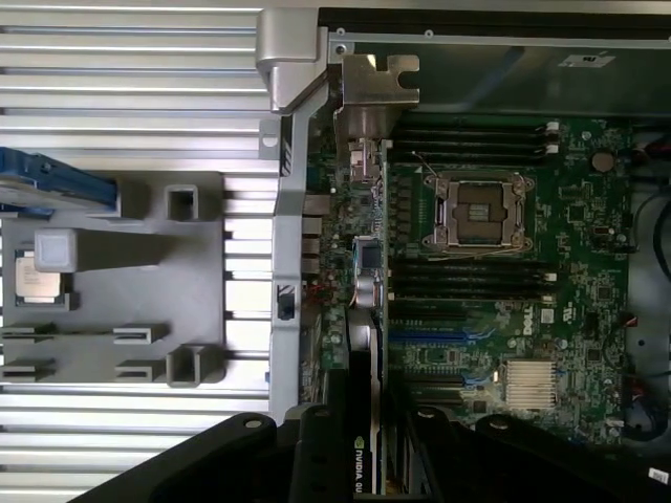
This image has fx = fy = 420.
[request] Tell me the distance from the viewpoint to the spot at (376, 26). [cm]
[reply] 23.2
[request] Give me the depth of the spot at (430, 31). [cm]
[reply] 23.2
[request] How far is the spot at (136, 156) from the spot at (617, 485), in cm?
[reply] 43.2
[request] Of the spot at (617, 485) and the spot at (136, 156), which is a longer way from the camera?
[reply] spot at (136, 156)
